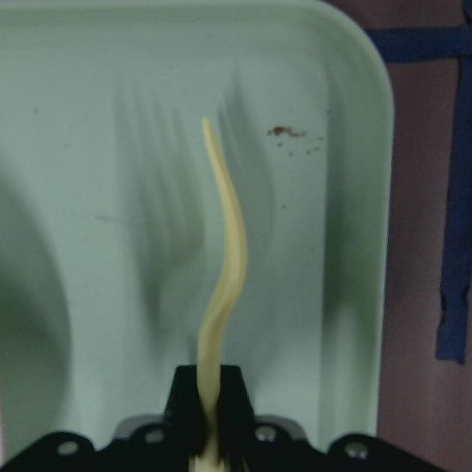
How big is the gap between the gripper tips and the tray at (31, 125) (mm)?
roughly 103 mm

